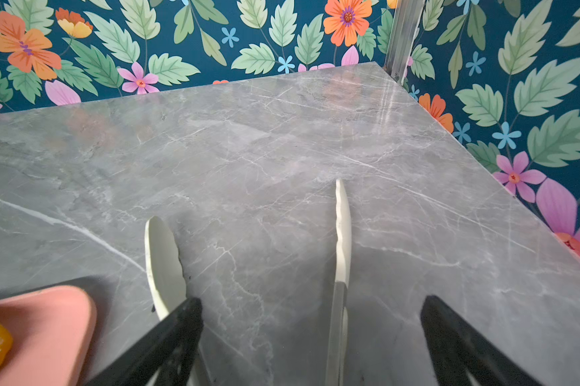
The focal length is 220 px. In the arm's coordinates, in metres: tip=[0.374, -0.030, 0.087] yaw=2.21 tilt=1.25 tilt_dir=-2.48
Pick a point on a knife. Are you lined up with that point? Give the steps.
Knife: at (337, 347)
Where the gripper would land, going straight down: (314, 348)
Error right in the image ≈ 0.015 m
Error up in the image ≈ 0.000 m
Image right, in the arm's axes = (cos(yaw), sin(yaw)) = (cos(2.21), sin(2.21)) = (-0.597, 0.803)
Image up, in the arm's axes = (-sin(yaw), cos(yaw)) = (-0.803, -0.597)
Move = error right × image right + error up × image up = 0.015 × (-0.597, 0.803) + 0.000 × (-0.803, -0.597) = (-0.009, 0.012) m
Target = tip + move = (0.374, -0.030) + (-0.009, 0.012) = (0.365, -0.018) m
Distance to move = √((-0.009)² + 0.012²) = 0.015 m
Lined up (within 0.02 m)? 0.015 < 0.02, so yes
